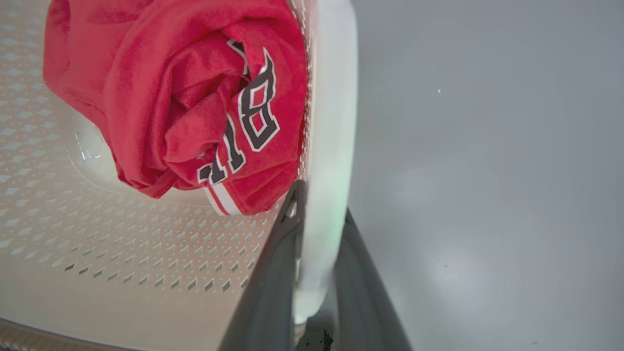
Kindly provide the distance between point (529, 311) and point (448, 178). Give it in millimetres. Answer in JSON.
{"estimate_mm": 321}

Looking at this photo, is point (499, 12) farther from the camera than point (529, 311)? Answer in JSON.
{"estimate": false}

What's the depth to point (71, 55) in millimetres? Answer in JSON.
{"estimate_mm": 160}

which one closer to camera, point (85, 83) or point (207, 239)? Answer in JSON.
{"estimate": "point (85, 83)"}

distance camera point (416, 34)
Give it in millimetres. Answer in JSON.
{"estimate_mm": 235}

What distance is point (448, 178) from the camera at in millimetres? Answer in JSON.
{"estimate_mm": 301}

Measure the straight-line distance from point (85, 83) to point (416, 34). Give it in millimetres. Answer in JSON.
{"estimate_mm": 280}

